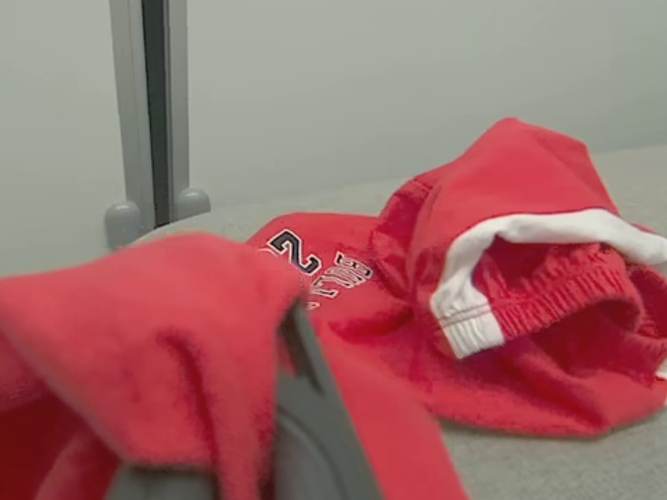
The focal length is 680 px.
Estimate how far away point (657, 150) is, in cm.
56.1
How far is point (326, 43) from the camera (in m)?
0.723
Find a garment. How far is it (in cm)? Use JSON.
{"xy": [498, 288], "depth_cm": 27.0}
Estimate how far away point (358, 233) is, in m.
0.380
